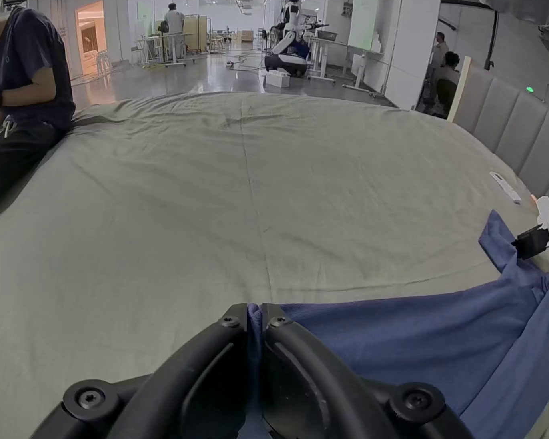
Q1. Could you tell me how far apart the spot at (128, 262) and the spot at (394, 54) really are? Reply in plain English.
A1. From the spot at (128, 262) to the spot at (394, 54) it is 12.6 ft.

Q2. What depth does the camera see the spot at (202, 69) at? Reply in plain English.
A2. In camera coordinates, the spot at (202, 69) has a depth of 11.7 ft.

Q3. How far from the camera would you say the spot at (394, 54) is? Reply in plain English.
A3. The spot at (394, 54) appears at a camera distance of 8.1 ft.

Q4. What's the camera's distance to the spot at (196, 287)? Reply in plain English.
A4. Measured from the camera, the spot at (196, 287) is 0.7 ft away.

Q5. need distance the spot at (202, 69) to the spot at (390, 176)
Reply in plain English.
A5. In the real scene, the spot at (202, 69) and the spot at (390, 176) are separated by 14.6 ft, point to point.

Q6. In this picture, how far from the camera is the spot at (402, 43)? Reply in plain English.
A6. The spot at (402, 43) sits 7.1 ft from the camera.

